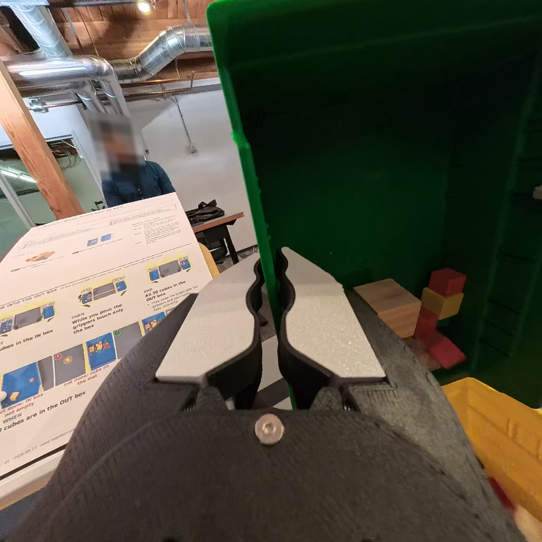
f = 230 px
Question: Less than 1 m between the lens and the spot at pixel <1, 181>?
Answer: No.

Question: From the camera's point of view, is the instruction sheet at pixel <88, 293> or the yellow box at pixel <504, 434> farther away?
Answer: The instruction sheet.

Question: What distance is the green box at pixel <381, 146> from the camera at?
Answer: 0.182 m.

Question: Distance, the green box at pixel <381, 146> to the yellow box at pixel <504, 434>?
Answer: 0.320 m.

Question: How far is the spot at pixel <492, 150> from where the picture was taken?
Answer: 0.170 m.

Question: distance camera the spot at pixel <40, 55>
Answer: 2.086 m.

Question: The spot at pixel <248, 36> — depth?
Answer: 0.086 m.

